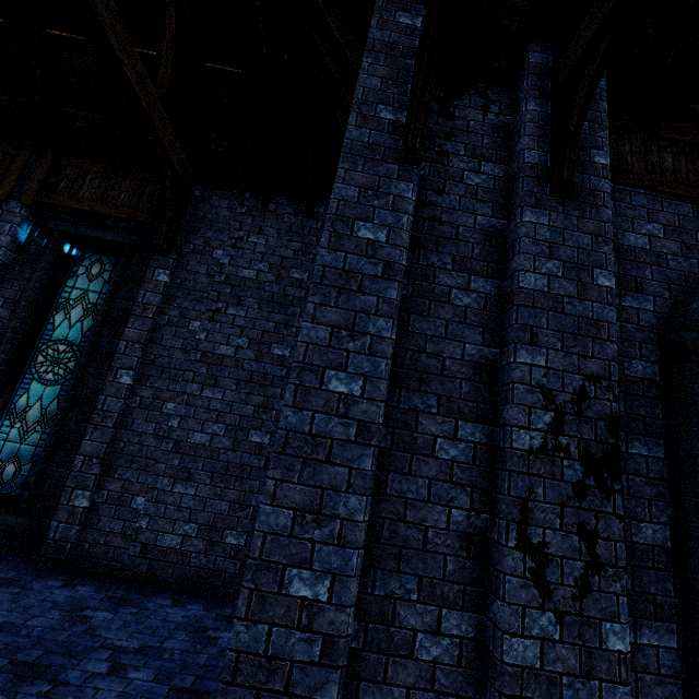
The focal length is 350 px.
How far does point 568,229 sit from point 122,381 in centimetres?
672

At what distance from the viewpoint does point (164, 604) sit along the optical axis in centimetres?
475

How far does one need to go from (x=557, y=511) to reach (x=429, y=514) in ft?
3.28

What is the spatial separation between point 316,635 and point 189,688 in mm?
1995

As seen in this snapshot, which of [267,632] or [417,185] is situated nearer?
[267,632]

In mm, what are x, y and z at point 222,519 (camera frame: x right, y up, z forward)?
(-2011, -2684, 5523)

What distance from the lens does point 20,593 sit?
4.38m

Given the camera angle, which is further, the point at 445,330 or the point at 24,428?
the point at 24,428

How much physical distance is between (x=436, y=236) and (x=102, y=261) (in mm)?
6745

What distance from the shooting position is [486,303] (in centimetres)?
356

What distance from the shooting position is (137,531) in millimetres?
5387

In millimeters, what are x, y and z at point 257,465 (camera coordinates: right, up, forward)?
(-1526, -1923, 5777)

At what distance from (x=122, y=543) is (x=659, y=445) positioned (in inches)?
276

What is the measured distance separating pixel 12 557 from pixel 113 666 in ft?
11.0

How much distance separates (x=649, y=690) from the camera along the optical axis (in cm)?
275

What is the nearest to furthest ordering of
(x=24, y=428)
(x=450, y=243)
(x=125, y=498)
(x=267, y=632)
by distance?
1. (x=267, y=632)
2. (x=450, y=243)
3. (x=125, y=498)
4. (x=24, y=428)

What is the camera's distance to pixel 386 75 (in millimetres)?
3898

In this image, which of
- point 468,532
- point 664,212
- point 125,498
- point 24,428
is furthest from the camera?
point 24,428

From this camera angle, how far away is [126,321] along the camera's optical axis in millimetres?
6461

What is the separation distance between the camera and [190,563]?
17.5 feet

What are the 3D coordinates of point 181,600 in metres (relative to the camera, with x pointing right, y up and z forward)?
(-2.37, -3.55, 4.95)

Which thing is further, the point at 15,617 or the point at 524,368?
the point at 15,617

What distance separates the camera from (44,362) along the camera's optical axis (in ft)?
20.9
